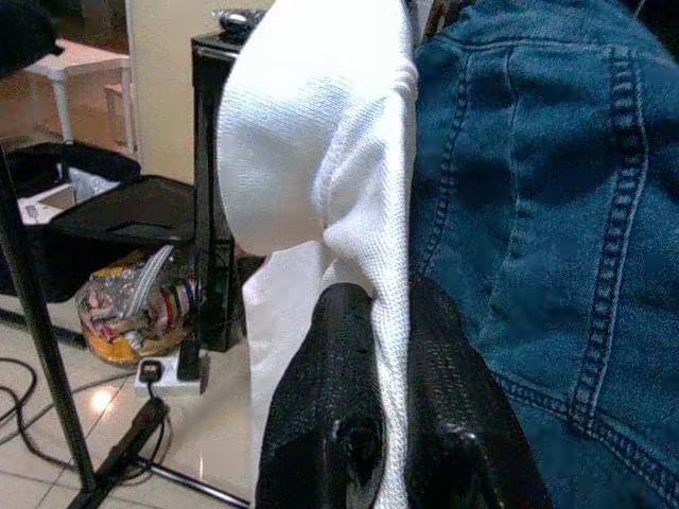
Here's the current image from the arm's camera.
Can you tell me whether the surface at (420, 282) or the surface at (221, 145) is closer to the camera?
surface at (420, 282)

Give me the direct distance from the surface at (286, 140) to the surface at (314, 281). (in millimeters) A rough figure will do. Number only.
45

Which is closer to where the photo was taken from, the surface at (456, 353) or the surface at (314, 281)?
surface at (456, 353)

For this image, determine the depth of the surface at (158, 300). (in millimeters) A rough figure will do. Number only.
951

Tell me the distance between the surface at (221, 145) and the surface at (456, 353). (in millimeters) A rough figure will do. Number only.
93

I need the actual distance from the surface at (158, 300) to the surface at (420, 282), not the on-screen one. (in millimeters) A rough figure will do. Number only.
972

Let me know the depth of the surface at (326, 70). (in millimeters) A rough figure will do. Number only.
108

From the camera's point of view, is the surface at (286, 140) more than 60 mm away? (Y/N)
Y

